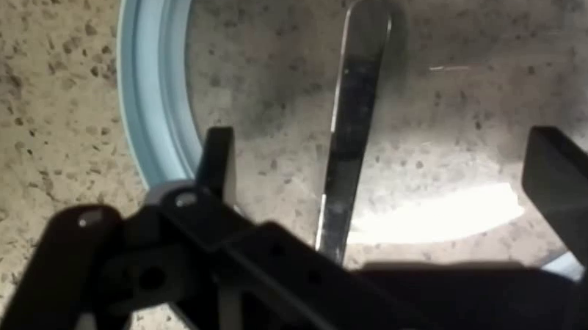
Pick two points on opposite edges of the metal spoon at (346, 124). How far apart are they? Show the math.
Real size ~ 1.3 cm
Endpoints: (332, 122), (370, 128)
Size in pixels = sqrt((370 - 332)**2 + (128 - 122)**2) = 38 px
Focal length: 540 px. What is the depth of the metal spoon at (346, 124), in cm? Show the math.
Distance = focal length * real size / size in pixels = 540 * 1.3 / 38 = 18.5 cm
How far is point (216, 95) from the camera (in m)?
0.177
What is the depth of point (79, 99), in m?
0.180
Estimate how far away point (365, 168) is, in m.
0.178
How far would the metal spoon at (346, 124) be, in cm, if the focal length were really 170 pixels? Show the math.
Distance = focal length * real size / size in pixels = 170 * 1.3 / 38 = 5.8 cm
